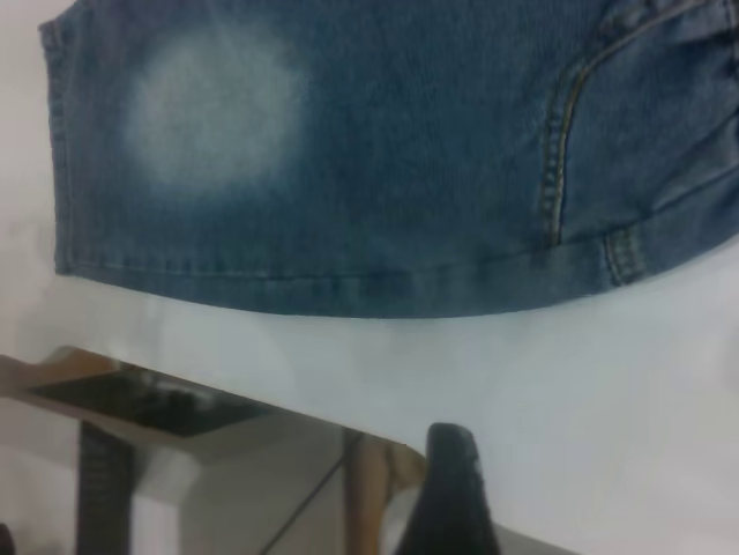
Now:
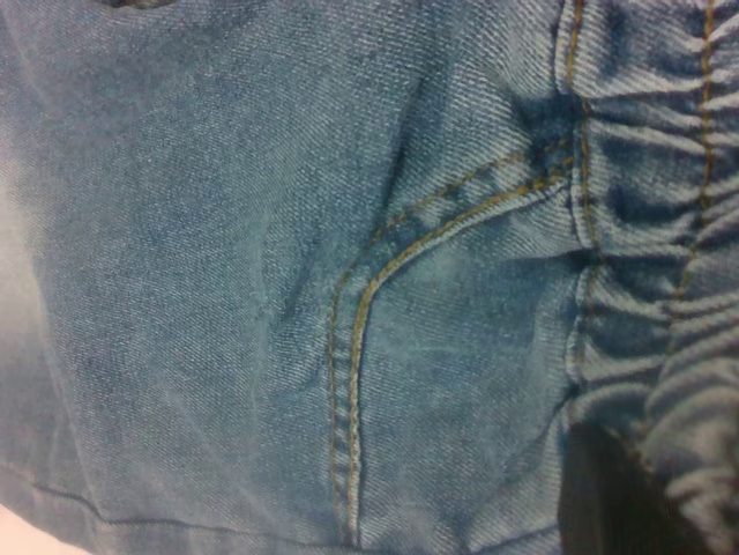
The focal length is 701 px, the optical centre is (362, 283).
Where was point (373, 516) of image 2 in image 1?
[571, 221]
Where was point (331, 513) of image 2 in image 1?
[538, 229]
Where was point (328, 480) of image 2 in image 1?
[538, 208]
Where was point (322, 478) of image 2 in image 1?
[533, 207]
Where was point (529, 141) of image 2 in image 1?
out of view
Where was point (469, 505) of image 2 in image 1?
[647, 194]
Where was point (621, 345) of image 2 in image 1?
out of view
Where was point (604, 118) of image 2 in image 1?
out of view
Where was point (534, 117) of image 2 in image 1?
out of view
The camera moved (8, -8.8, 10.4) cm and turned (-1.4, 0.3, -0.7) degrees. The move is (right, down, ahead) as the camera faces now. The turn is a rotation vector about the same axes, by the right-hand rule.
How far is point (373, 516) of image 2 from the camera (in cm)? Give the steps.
In image 1: (571, 221)
Lens distortion: small
With the camera's turn undone = (571, 221) rotated by (1.4, -0.3, 0.7) degrees = (568, 206)
Parallax in y = 206 - 516 = -310 px
Pixels from centre = 206 - 283 = -77 px
Depth = (focal length · move down - pixels from centre · move ahead) / parallax = (701 · (-8.8) - (-77) · 10.4) / (-310) = (-6168.8 - (-800.8)) / (-310) = -5368 / (-310) = 17.3 cm
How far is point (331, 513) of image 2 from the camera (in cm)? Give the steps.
In image 1: (538, 229)
Lens distortion: small
With the camera's turn undone = (538, 229) rotated by (1.4, -0.3, 0.7) degrees = (535, 214)
Parallax in y = 214 - 513 = -299 px
Pixels from centre = 214 - 283 = -69 px
Depth = (focal length · move down - pixels from centre · move ahead) / parallax = (701 · (-8.8) - (-69) · 10.4) / (-299) = (-6168.8 - (-717.6)) / (-299) = -5451.2 / (-299) = 18.2 cm
